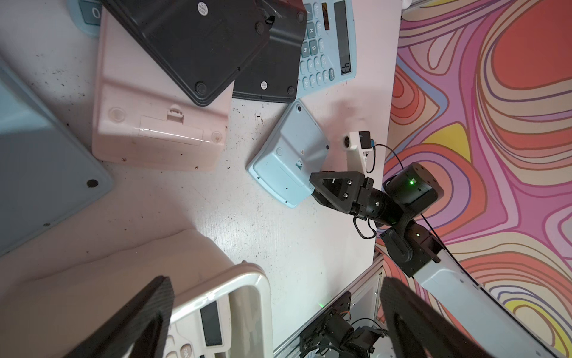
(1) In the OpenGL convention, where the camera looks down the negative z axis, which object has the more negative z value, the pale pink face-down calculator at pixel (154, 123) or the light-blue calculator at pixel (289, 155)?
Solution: the light-blue calculator
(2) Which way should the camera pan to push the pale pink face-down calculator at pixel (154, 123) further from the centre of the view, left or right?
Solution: right
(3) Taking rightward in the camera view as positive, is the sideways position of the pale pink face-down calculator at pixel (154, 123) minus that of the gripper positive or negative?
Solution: negative
